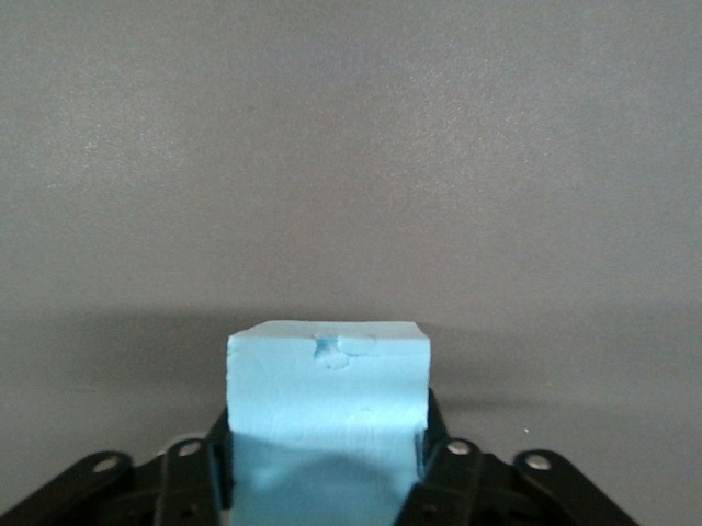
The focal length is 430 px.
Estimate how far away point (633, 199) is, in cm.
18.3
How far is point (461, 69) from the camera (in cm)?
17.8
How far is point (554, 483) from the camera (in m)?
0.10
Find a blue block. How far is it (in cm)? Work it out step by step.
Pixel: (327, 395)
Edges: (229, 423), (426, 423)
Size in the image = 426 - 229 = 197 px
Physical size ≈ 5.9 cm
Distance = focal length × physical size / size in the image = 430 × 5.9 / 197 = 12.9 cm
